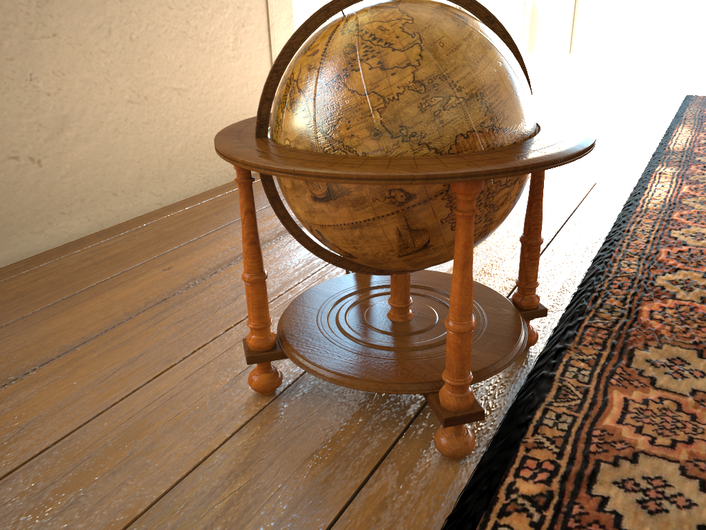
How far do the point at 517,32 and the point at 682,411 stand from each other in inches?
421

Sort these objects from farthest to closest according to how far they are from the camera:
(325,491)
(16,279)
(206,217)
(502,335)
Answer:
(206,217), (16,279), (502,335), (325,491)

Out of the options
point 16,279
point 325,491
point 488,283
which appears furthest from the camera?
point 16,279

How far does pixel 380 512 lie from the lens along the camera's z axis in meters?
1.81

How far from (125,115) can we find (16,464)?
2804 millimetres

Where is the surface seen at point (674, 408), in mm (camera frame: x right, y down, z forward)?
(1151, 468, 2188)

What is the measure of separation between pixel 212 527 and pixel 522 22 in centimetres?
1178

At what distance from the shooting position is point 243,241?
7.01 ft

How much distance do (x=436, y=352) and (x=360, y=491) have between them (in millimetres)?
554

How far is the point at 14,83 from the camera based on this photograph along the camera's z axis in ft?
11.5

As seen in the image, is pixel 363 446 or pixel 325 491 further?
pixel 363 446

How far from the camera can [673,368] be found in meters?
2.42

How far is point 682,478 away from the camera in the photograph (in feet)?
6.12

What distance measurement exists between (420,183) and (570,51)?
16132mm

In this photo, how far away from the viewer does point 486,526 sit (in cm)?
172

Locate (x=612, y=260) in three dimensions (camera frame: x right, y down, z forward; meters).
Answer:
(1.45, -0.09, 3.41)

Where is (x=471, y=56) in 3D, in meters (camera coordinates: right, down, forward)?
(0.34, -0.63, 1.75)

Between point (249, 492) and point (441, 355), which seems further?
point (441, 355)

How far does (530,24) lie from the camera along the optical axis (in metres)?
15.4

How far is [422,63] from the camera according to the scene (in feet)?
5.60

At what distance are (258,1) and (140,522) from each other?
453 cm

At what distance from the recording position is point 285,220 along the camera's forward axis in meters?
2.14

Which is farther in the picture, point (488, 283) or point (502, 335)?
point (488, 283)
